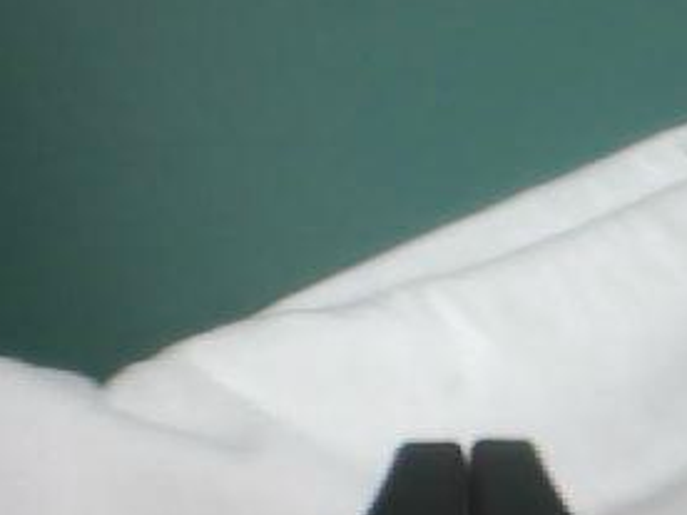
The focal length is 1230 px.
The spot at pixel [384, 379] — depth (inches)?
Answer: 9.6 in
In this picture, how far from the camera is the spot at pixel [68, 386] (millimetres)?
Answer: 242 mm
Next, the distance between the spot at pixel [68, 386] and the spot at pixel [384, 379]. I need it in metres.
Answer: 0.060 m
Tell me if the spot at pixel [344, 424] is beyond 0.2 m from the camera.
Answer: yep
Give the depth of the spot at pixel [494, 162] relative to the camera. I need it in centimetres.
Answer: 25.6 cm
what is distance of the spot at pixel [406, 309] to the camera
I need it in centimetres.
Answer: 24.6 cm
